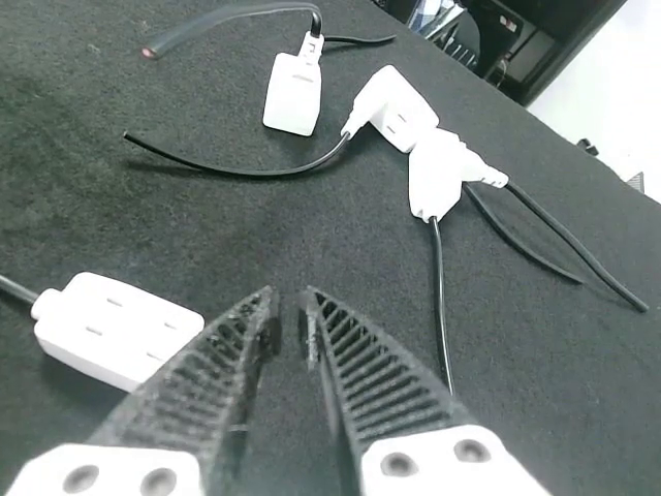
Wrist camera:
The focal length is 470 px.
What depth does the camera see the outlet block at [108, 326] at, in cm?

15.9 cm.

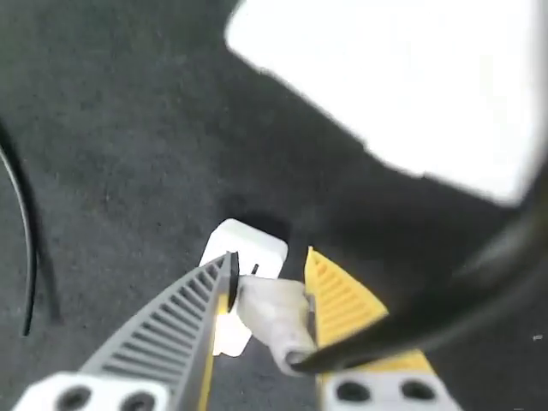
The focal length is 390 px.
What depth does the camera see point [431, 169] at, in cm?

15.7 cm.

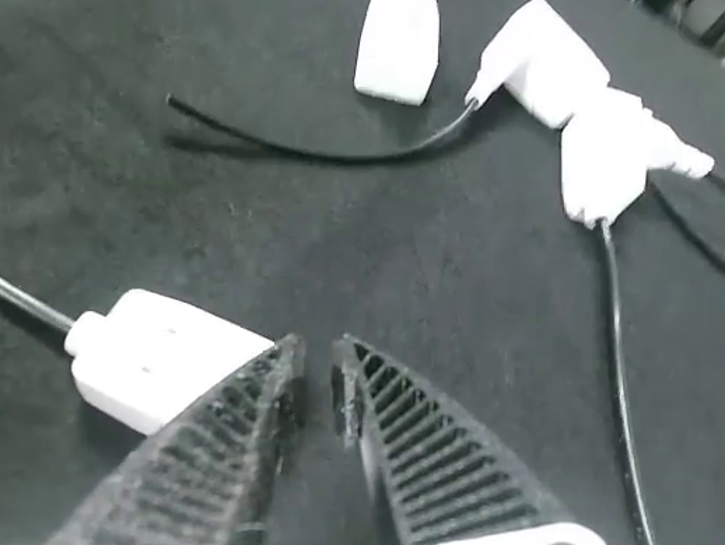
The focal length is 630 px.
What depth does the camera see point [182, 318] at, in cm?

16.2 cm.

